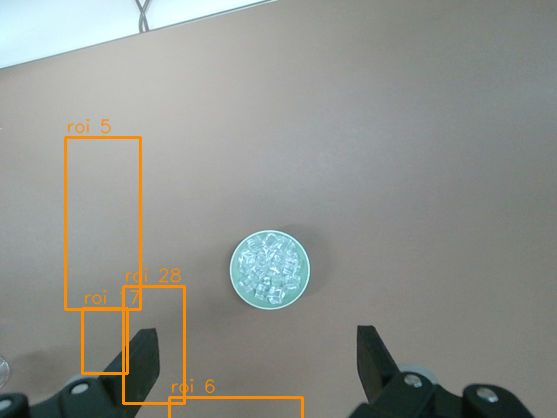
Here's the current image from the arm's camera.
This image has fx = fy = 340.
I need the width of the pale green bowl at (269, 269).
about 0.137 metres

